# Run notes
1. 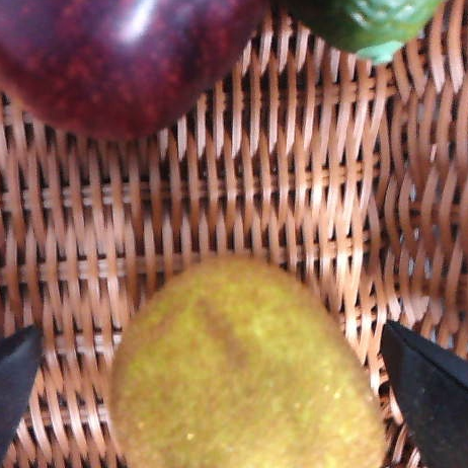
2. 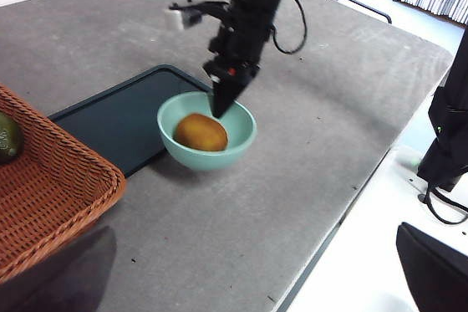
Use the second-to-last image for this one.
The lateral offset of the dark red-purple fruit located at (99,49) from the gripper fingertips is 0.8 inches to the left.
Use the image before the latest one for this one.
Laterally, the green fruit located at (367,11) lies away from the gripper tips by 1.2 inches to the right.
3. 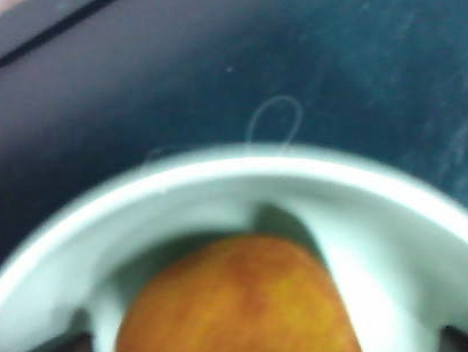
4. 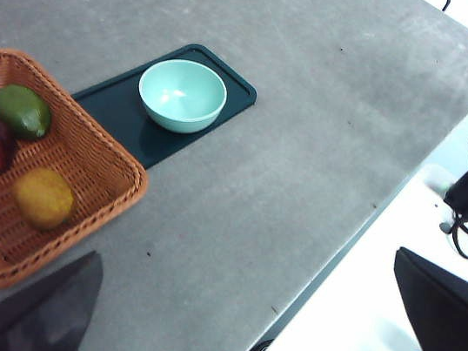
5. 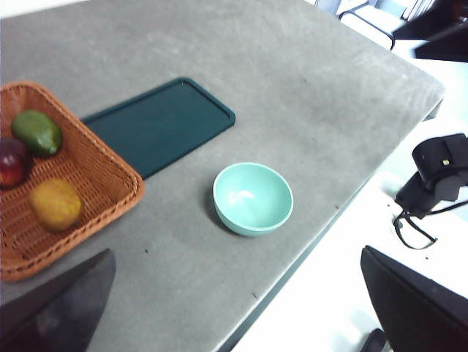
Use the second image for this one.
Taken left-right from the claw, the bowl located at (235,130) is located 1.3 inches to the left.
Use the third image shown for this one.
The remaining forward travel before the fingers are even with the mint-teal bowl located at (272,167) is 0.6 inches.
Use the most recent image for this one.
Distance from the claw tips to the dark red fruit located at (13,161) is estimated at 17.0 inches.
